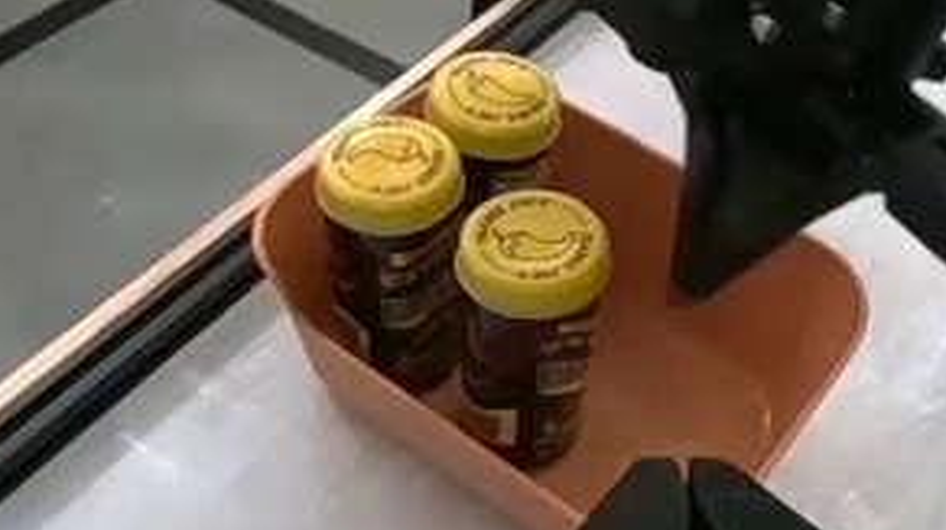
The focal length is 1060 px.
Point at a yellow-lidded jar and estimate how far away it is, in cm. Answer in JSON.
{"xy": [534, 238], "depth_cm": 34.1}
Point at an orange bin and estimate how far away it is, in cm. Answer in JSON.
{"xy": [713, 369], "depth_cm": 45.1}
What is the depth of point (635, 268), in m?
0.459
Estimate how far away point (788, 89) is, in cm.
28.0
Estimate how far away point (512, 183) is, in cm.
39.2
